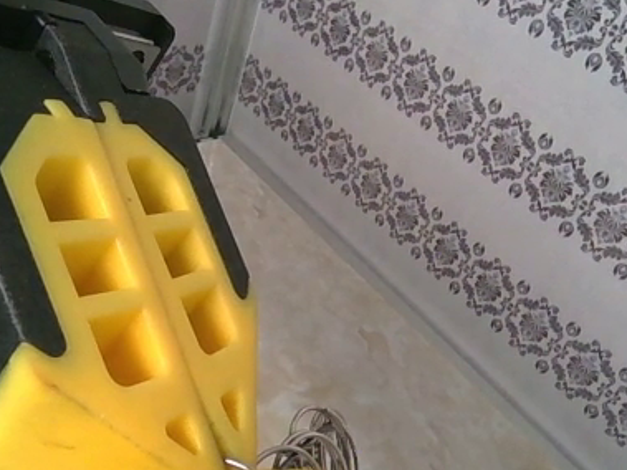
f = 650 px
Distance of pixel column 472, row 283 from camera < 20 inches? Yes or no?
no
Pixel column 374, row 141 to pixel column 68, row 393, how far?
27.2 inches
When you look at this picture and think about how far things are from the camera, which would you say is nearer, pixel column 478, row 467 or pixel column 68, row 393?
pixel column 68, row 393
Find the depth of pixel column 374, row 141.
29.4 inches
In this picture, how far from the camera is pixel column 30, row 219?
3.2 inches
What's the straight distance from pixel column 354, row 7 over to pixel column 472, row 283?
12.8 inches
